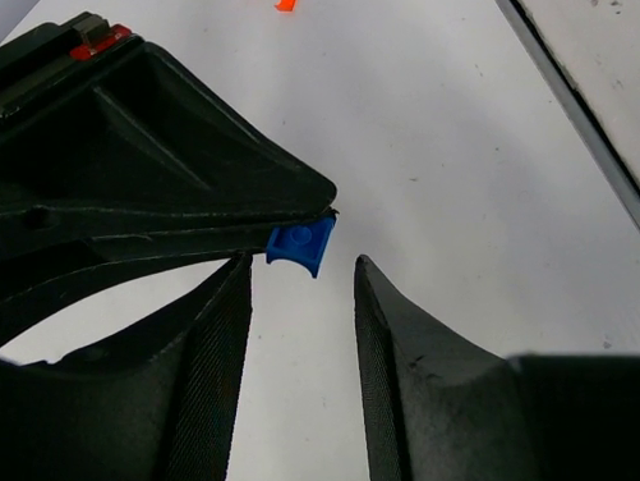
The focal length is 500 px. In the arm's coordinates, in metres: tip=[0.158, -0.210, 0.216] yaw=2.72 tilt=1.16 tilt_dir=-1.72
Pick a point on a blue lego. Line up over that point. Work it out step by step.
Blue lego: at (295, 243)
Spot straight below the gripper: (301, 264)
Offset right in the picture ~ 0.003 m
Offset up in the picture ~ 0.006 m
Picture right, in the arm's axes = (cos(yaw), sin(yaw)) = (cos(2.72), sin(2.72)) = (-0.912, 0.409)
Picture up, in the arm's axes = (-sin(yaw), cos(yaw)) = (-0.409, -0.912)
Move = offset right * picture right + offset up * picture up = 0.003 * (-0.912, 0.409) + 0.006 * (-0.409, -0.912) = (-0.005, -0.004) m
Target = tip + move = (0.158, -0.210) + (-0.005, -0.004) = (0.153, -0.214) m
Length of the move = sqrt((-0.005)**2 + (-0.004)**2) = 0.006 m
Lined up already (within 0.02 m)? 0.006 < 0.02, so yes
